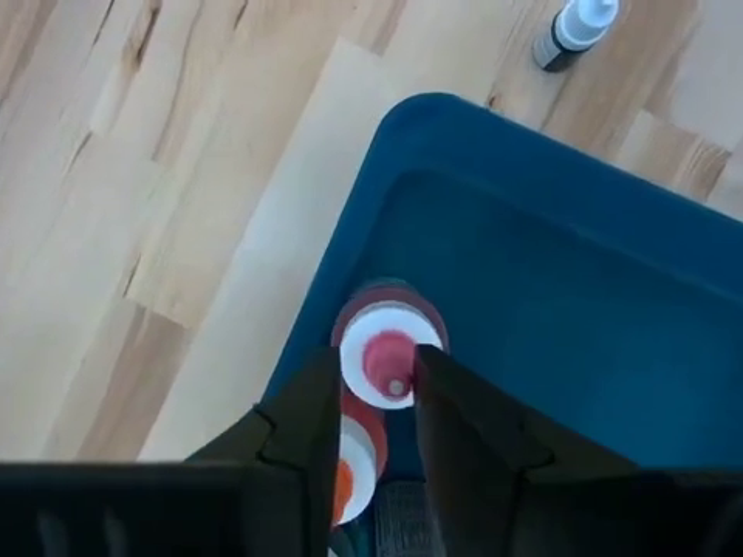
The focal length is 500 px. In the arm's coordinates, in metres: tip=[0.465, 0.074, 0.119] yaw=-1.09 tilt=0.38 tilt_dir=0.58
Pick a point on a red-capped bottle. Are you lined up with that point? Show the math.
Red-capped bottle: at (389, 359)
Where the gripper would land: (379, 363)
Error right in the picture ~ 0.003 m
Error up in the picture ~ 0.001 m
Picture right, in the arm's axes = (cos(yaw), sin(yaw)) = (cos(-1.09), sin(-1.09)) = (0.462, -0.887)
Picture up, in the arm's axes = (-sin(yaw), cos(yaw)) = (0.887, 0.462)
Move = error right * picture right + error up * picture up = 0.003 * (0.462, -0.887) + 0.001 * (0.887, 0.462) = (0.002, -0.002) m
Goal = tip + move = (0.465, 0.074) + (0.002, -0.002) = (0.467, 0.072) m
Distance to move = sqrt(0.002**2 + (-0.002)**2) = 0.003 m
Lined up (within 0.02 m)? 0.003 < 0.02, so yes
